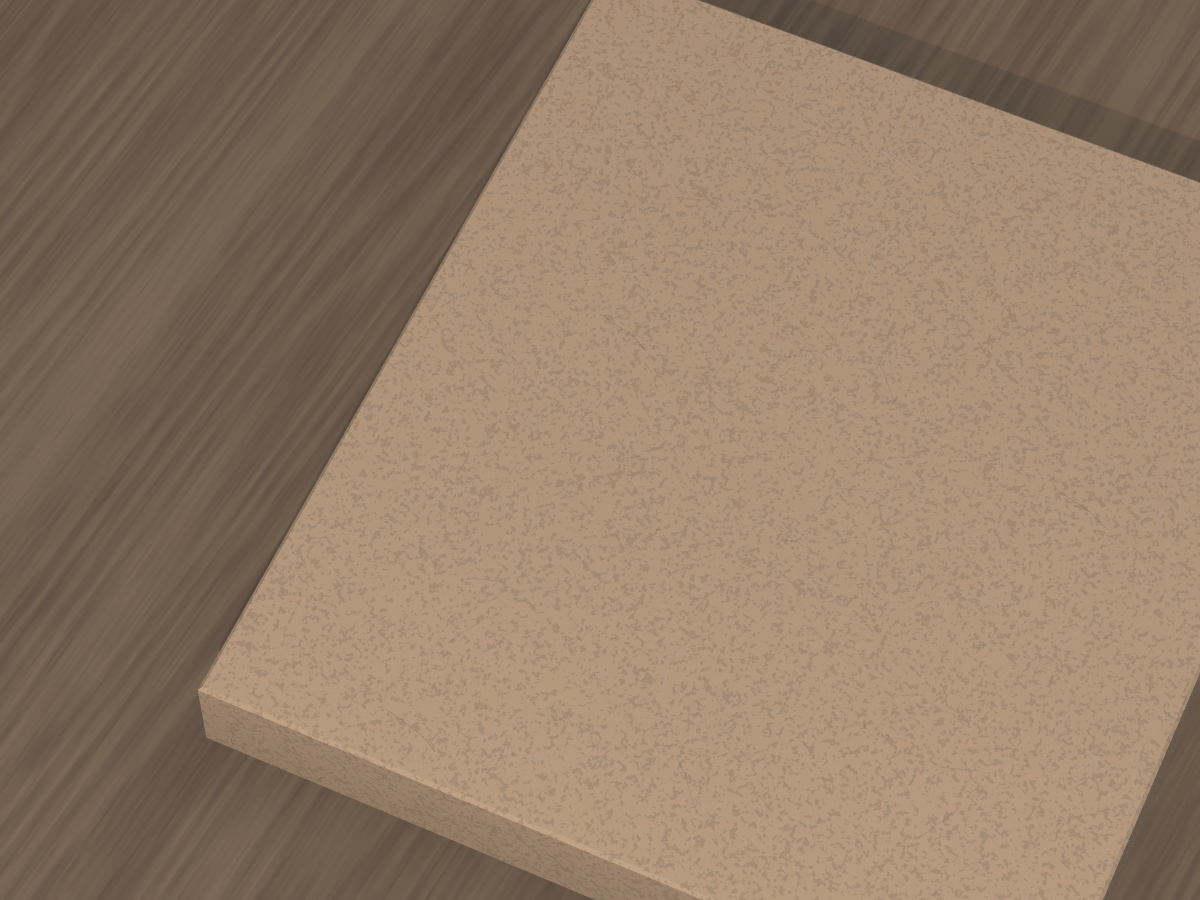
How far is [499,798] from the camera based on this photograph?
2.707 feet

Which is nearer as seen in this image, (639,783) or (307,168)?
(639,783)

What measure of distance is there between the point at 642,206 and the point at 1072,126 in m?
0.110

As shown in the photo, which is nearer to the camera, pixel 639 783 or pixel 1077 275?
pixel 639 783

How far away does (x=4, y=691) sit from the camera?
86.4cm

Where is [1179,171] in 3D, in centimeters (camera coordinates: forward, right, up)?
(93.4, 13.4, 6.4)

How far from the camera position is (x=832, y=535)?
85.7 centimetres

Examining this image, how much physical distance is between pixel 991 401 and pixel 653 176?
0.308ft

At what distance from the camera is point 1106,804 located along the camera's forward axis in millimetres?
825

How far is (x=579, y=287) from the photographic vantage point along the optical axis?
2.917ft

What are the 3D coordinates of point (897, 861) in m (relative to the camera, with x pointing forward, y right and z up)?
(0.818, 0.060, -0.083)

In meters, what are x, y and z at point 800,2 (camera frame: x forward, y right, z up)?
(0.959, 0.048, 0.106)

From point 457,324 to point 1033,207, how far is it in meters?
0.132

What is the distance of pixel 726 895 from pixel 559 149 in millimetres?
187

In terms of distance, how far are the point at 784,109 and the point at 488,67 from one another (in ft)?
0.254

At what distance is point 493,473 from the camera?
86.5 centimetres

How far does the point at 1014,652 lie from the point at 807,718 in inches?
1.82

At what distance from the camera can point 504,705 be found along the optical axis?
0.836 meters

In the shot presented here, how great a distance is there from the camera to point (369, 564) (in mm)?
853

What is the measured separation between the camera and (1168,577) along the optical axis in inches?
33.54
